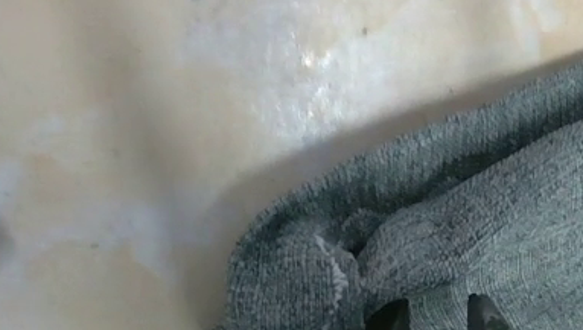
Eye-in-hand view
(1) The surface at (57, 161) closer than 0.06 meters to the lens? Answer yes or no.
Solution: No.
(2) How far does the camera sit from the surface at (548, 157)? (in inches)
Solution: 5.9 inches.
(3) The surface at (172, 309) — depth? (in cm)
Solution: 13.2 centimeters.
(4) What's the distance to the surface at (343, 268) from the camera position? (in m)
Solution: 0.135 meters.
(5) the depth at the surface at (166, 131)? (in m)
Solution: 0.125 meters.
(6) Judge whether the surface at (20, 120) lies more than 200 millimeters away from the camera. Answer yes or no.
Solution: No.
